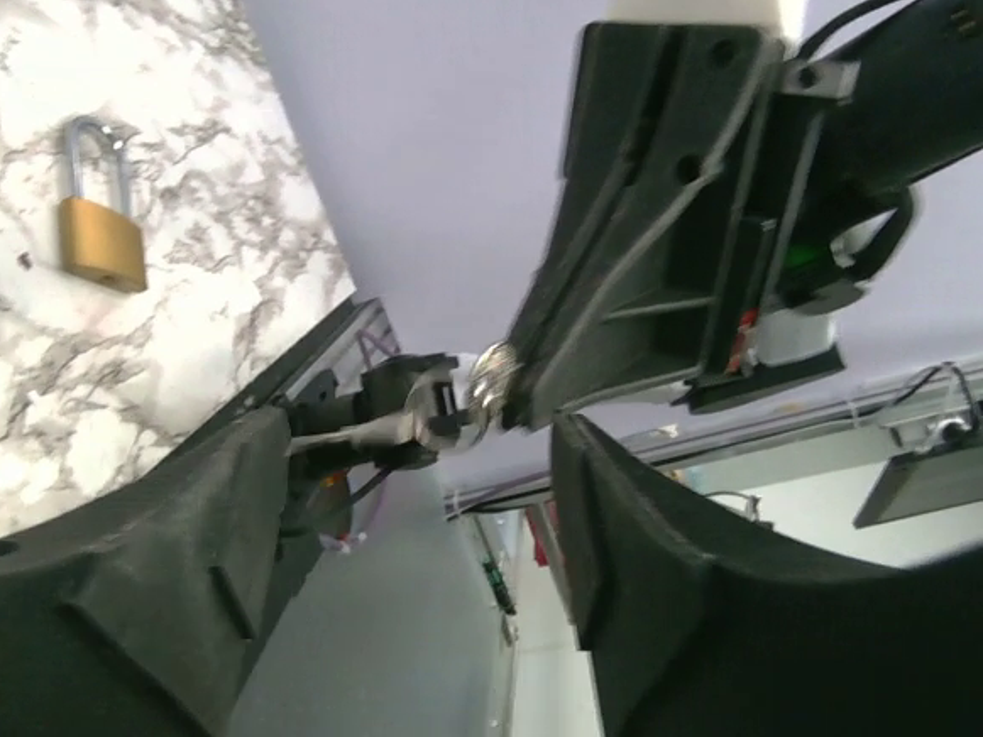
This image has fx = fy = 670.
<question>To push the silver shackle off the nearer of the photo's left and right edges, which side of it do I poke, left or right?
A. right B. left</question>
<answer>A.</answer>
<question>Gripper's trailing side when heading for the brass padlock, camera view: left or right?
A. right B. left</question>
<answer>A.</answer>
<question>Which half of the photo could you skip when looking for the brass padlock, left or right?
A. right B. left</question>
<answer>A.</answer>
<question>Pushed sideways the long way to the frame's border, which border does the silver shackle hit, right or left?
A. left B. right</question>
<answer>B.</answer>
